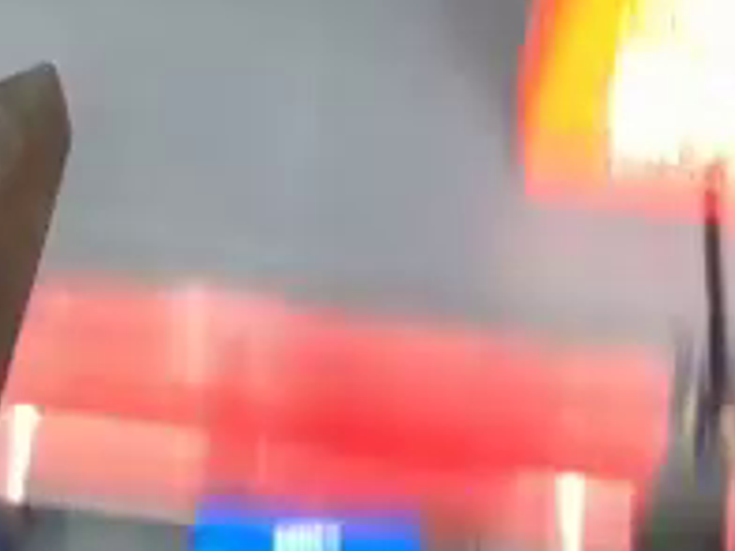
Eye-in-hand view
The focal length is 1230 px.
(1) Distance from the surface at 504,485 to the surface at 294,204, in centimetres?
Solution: About 7.8 cm apart.
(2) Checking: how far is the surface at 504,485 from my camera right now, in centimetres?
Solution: Maybe 27.7 cm.
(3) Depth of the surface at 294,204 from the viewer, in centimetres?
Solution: That's 27.6 cm.
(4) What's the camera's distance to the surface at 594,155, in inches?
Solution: The depth is 10.9 in.
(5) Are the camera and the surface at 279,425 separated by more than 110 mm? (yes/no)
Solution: Yes
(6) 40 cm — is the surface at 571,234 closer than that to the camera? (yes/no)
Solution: Yes
